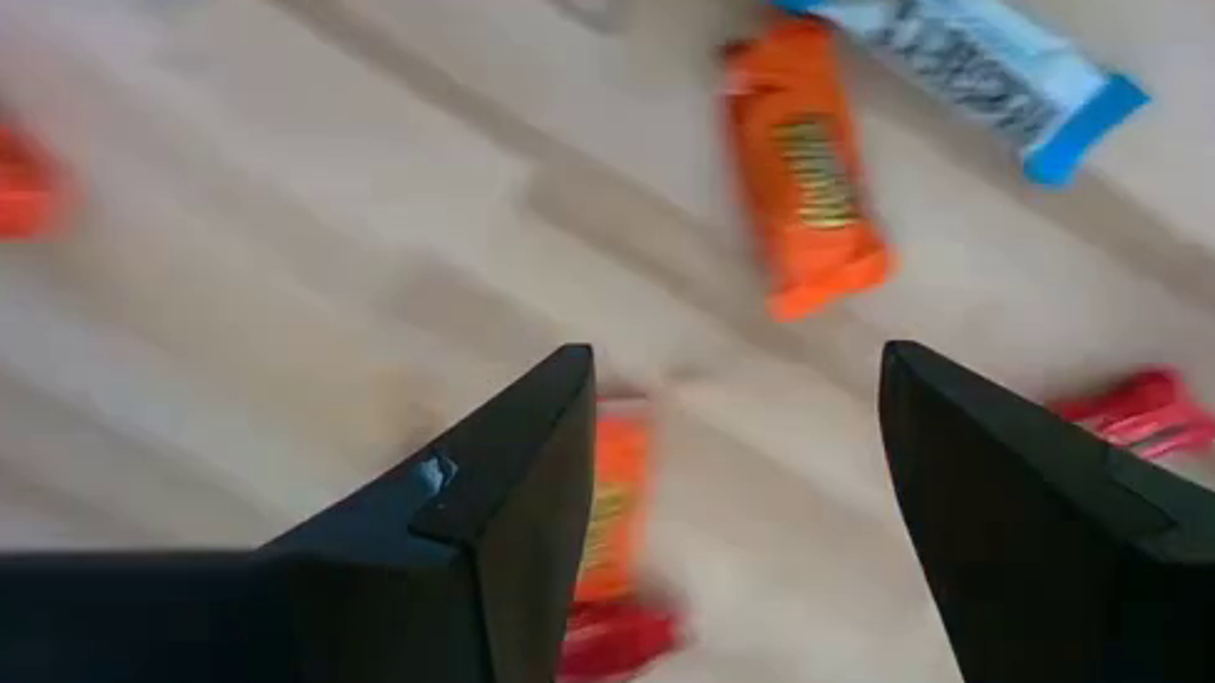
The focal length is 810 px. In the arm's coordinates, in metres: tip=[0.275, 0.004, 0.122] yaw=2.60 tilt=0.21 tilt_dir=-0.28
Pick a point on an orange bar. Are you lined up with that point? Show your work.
Orange bar: at (808, 167)
Where the gripper would land: (807, 155)
Gap right in the picture ≈ 0.000 m
Gap up in the picture ≈ -0.004 m
Picture right, in the arm's axes = (cos(yaw), sin(yaw)) = (cos(2.60), sin(2.60)) = (-0.857, 0.516)
Picture up, in the arm's axes = (-sin(yaw), cos(yaw)) = (-0.516, -0.857)
Move = gap right × picture right + gap up × picture up = 0.000 × (-0.857, 0.516) + (-0.004) × (-0.516, -0.857) = (0.002, 0.003) m
Target = tip + move = (0.275, 0.004) + (0.002, 0.003) = (0.277, 0.007) m
Length of the move = √(0.002² + 0.003²) = 0.004 m
Lined up (within 0.02 m)? 0.004 < 0.02, so yes
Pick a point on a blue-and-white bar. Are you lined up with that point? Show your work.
Blue-and-white bar: at (960, 31)
Where the gripper would land: (807, 155)
Gap right in the picture ≈ 0.034 m
Gap up in the picture ≈ 0.031 m
Picture right, in the arm's axes = (cos(yaw), sin(yaw)) = (cos(2.60), sin(2.60)) = (-0.857, 0.516)
Picture up, in the arm's axes = (-sin(yaw), cos(yaw)) = (-0.516, -0.857)
Move = gap right × picture right + gap up × picture up = 0.034 × (-0.857, 0.516) + 0.031 × (-0.516, -0.857) = (-0.045, -0.009) m
Target = tip + move = (0.275, 0.004) + (-0.045, -0.009) = (0.230, -0.005) m
Length of the move = √((-0.045)² + (-0.009)²) = 0.046 m
Lined up (within 0.02 m)? 0.046 ≥ 0.02, so no
